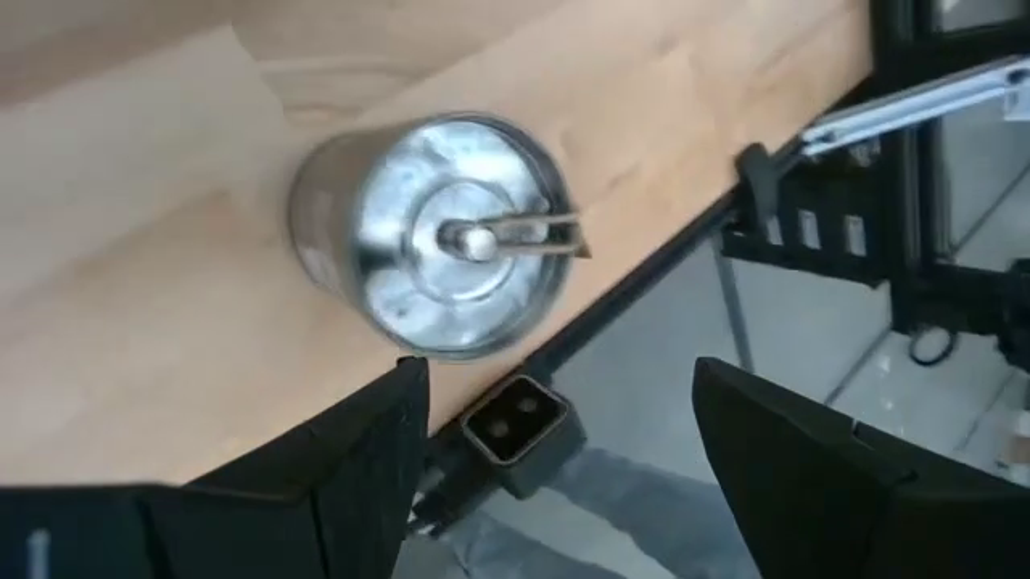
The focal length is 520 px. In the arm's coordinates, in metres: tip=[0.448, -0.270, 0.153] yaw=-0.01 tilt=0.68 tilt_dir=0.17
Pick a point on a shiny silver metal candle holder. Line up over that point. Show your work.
Shiny silver metal candle holder: at (436, 229)
Going straight down, the gripper lands at: (424, 320)
Gap right in the image ≈ 0.005 m
Gap up in the image ≈ 0.027 m
Image right, in the arm's axes = (cos(yaw), sin(yaw)) = (cos(-0.01), sin(-0.01)) = (1.000, -0.010)
Image up, in the arm's axes = (-sin(yaw), cos(yaw)) = (0.010, 1.000)
Move = gap right × image right + gap up × image up = 0.005 × (1.000, -0.010) + 0.027 × (0.010, 1.000) = (0.005, 0.027) m
Target = tip + move = (0.448, -0.270) + (0.005, 0.027) = (0.453, -0.243) m
Length of the move = √(0.005² + 0.027²) = 0.027 m
Lined up before the move (within 0.02 m)? 0.027 ≥ 0.02, so no
